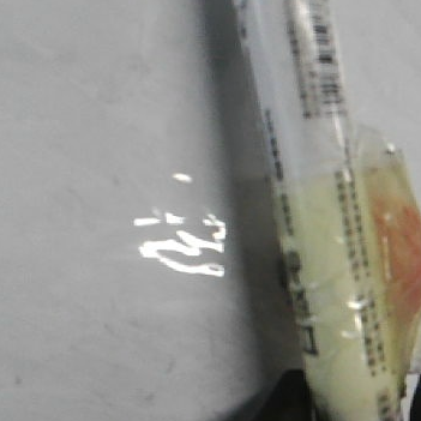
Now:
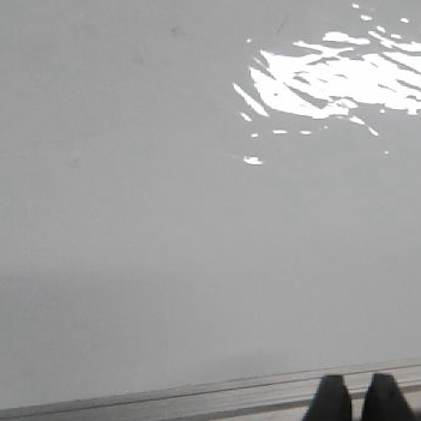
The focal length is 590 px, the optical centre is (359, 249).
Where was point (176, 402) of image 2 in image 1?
out of view
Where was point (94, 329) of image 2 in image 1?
out of view
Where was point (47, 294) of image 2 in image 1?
out of view
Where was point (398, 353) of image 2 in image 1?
out of view
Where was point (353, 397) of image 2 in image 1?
on the gripper
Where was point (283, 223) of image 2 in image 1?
out of view
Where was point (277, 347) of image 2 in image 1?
out of view
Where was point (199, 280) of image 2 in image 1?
out of view
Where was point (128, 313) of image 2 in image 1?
out of view
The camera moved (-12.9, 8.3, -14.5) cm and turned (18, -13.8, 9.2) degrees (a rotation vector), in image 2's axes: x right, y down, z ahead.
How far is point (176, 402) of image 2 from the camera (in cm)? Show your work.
Same point in image 1: out of view, so can't triangulate
Depth by eye: about 17.7 cm
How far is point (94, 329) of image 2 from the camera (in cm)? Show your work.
Same point in image 1: out of view, so can't triangulate
Depth by eye: about 17.5 cm
